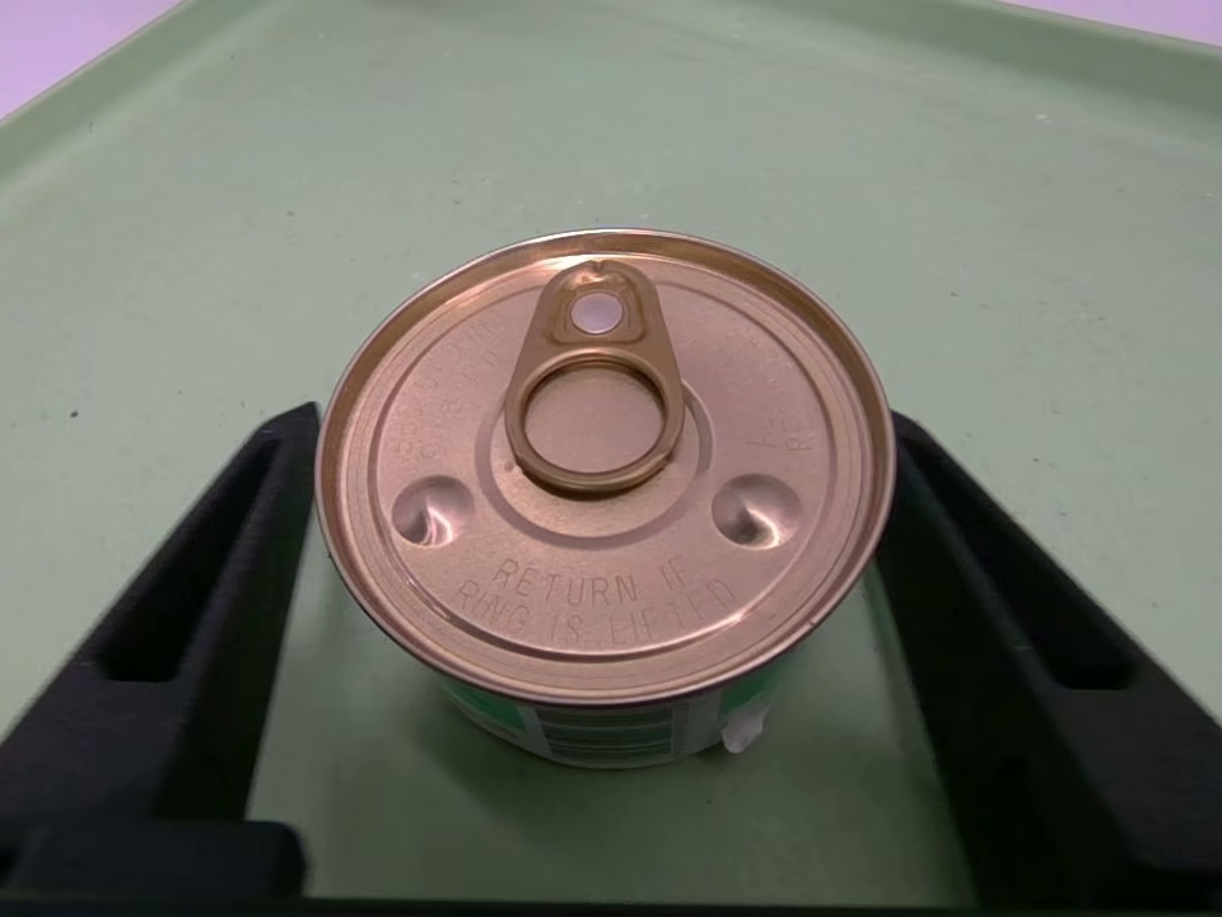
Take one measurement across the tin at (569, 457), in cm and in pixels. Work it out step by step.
True size: about 6.5 cm
Endpoints: (375, 332), (821, 621)
Size in pixels = sqrt((821 - 375)^2 + (621 - 332)^2) = 531 px
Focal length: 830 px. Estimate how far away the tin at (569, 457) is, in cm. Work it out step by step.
Distance = focal length * true size / size in pixels = 830 * 6.5 / 531 = 10.2 cm
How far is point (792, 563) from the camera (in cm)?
8.5
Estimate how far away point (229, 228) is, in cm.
18.7
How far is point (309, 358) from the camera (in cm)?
16.1
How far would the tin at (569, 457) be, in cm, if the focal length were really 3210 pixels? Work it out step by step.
Distance = focal length * true size / size in pixels = 3210 * 6.5 / 531 = 39.3 cm
